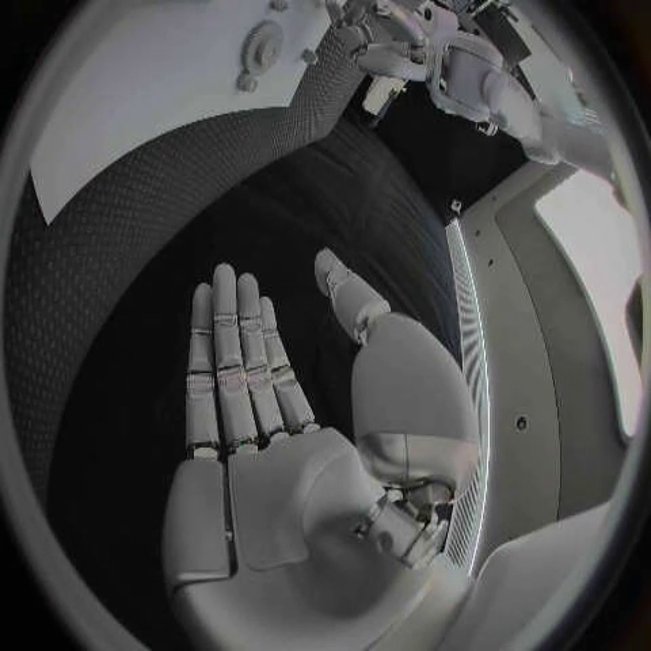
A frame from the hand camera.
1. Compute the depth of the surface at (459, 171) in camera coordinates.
1712 mm.
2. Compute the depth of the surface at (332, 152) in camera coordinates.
1119 mm.
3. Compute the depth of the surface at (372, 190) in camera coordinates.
1255 mm.
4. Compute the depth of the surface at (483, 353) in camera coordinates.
1259 mm.
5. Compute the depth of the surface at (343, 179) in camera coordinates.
1096 mm.
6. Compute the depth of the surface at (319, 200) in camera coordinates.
922 mm.
